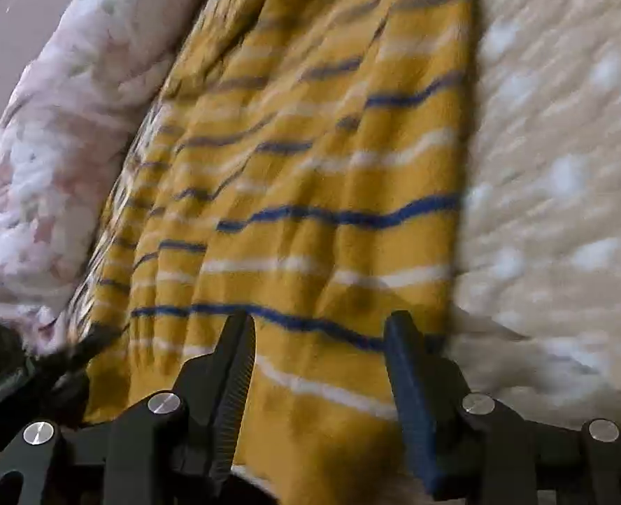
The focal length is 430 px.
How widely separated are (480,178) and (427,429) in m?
0.089

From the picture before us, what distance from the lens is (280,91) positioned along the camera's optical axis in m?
0.247

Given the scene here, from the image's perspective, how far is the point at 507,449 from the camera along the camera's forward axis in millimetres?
66

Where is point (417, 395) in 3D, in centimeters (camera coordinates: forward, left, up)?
(8.4, -2.2, -3.0)

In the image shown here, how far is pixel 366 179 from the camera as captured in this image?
0.156 m

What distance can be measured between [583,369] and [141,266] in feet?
0.977

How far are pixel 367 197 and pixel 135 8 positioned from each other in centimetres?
72.3

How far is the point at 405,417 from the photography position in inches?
3.45

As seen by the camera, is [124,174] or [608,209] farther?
[124,174]

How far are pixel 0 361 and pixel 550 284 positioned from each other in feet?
1.324

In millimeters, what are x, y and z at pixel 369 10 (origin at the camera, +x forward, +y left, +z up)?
(198, -31, 125)

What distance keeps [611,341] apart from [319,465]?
0.313 ft

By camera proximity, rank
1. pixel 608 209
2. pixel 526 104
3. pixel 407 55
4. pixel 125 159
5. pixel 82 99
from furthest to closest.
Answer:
pixel 125 159 > pixel 82 99 > pixel 407 55 > pixel 526 104 > pixel 608 209

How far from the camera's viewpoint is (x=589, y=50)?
0.106 metres

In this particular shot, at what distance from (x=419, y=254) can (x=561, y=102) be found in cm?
6.9

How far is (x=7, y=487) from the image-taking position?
2.22 inches

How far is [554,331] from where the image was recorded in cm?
10.1

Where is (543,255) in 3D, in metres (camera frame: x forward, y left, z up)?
(0.109, -0.066, -0.002)

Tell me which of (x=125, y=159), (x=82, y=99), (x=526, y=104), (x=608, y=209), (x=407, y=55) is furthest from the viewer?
(x=125, y=159)

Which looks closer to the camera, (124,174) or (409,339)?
(409,339)

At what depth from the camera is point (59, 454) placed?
0.220 feet

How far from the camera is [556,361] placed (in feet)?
0.324

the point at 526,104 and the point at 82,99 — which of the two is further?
the point at 82,99
